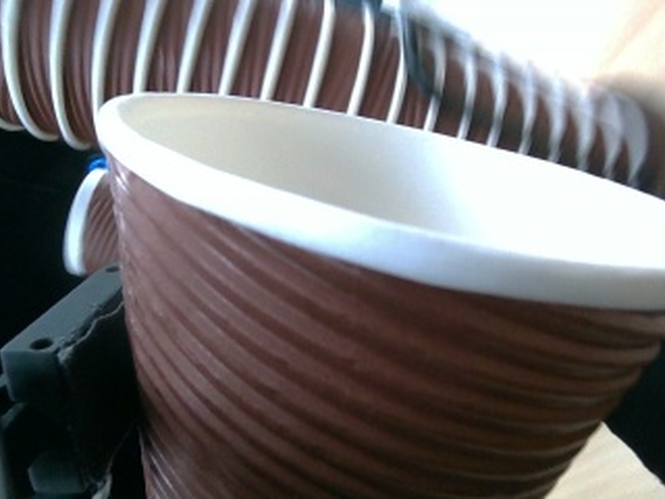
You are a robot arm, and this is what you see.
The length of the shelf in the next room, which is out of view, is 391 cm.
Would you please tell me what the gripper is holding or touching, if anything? The black gripper part at the left appears to be touching a brown ribbed cup.
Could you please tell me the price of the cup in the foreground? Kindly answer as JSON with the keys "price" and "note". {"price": null, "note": "I'm sorry, but the price can't be told from this photo."}
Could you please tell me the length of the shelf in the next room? It is 391 cm.
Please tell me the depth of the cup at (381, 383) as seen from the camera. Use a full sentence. The scene depth at the cup at (381, 383) is 4.9cm.
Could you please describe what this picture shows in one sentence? The picture is a close-up of an empty-looking brown ribbed cup with a white rim and interior, with a row of nested brown cups with white rims behind it and a black gripper part at the left edge.
